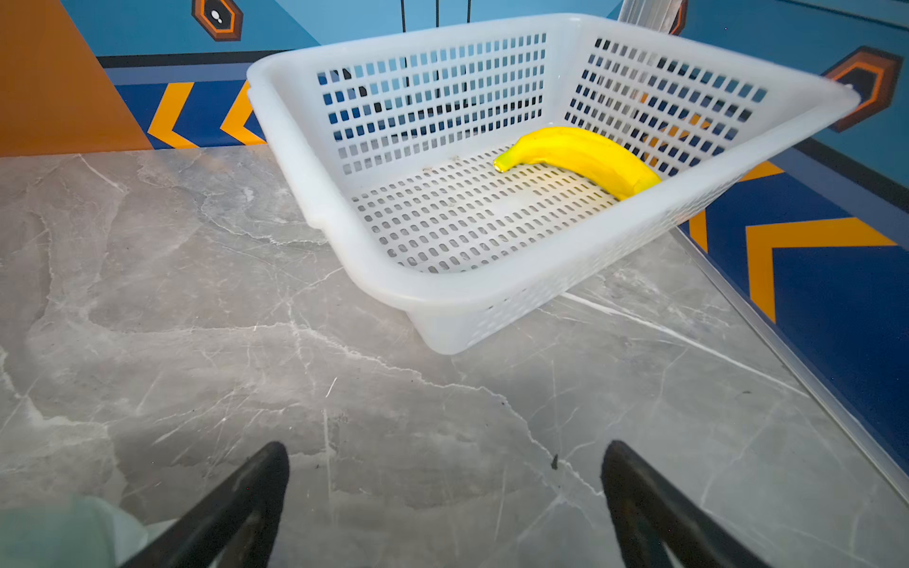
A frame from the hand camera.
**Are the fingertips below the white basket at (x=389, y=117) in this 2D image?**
Yes

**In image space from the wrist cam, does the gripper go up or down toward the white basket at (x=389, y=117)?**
Up

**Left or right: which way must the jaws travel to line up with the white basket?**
Left

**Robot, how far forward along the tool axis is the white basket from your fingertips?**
Roughly 10.4 in

